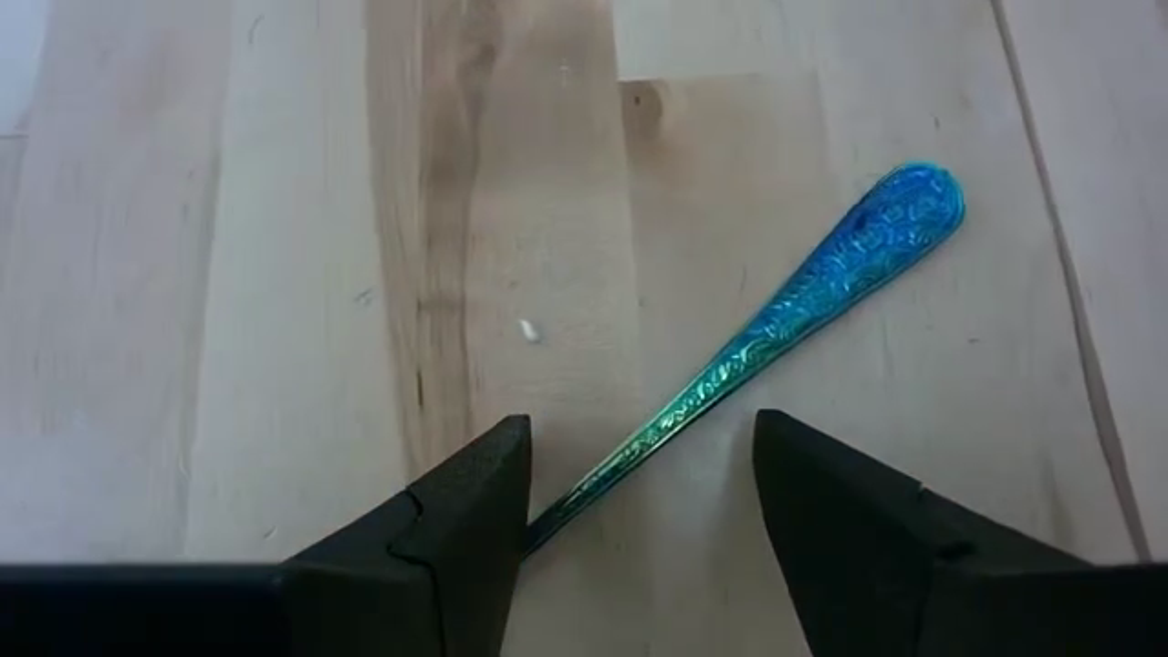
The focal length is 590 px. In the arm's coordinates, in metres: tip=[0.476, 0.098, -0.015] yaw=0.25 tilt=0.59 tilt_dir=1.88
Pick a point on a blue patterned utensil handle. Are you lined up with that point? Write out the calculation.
Blue patterned utensil handle: pixel (906, 216)
Going straight down, the gripper lands at: (644, 437)
Error right in the picture: about 0.051 m
Error up in the picture: about 0.041 m
Picture right, in the arm's axes = (cos(yaw), sin(yaw)) = (cos(0.25), sin(0.25)) = (0.969, 0.247)
Picture up, in the arm's axes = (-sin(yaw), cos(yaw)) = (-0.247, 0.969)
Move = error right * picture right + error up * picture up = 0.051 * (0.969, 0.247) + 0.041 * (-0.247, 0.969) = (0.039, 0.052) m
Goal = tip + move = (0.476, 0.098) + (0.039, 0.052) = (0.515, 0.150) m
Length of the move = sqrt(0.039^2 + 0.052^2) = 0.065 m
Lined up (within 0.02 m)? 0.065 >= 0.02, so no
